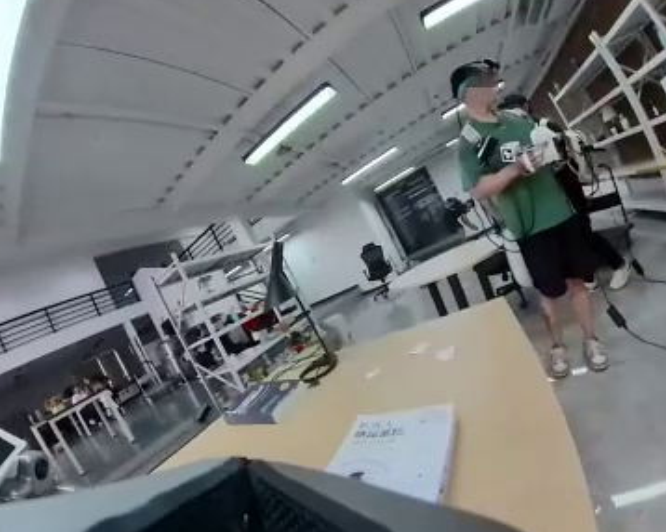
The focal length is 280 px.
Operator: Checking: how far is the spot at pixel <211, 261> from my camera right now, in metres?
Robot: 3.05m
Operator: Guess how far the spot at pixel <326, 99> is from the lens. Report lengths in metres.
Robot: 2.54m
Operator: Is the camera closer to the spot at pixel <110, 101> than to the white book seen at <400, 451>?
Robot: no
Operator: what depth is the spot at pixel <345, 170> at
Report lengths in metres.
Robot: 5.57m
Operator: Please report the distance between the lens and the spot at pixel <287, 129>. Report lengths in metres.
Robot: 2.68m
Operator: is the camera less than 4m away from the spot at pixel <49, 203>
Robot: yes
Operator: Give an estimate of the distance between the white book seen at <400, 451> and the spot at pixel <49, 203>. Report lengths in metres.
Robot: 3.08m
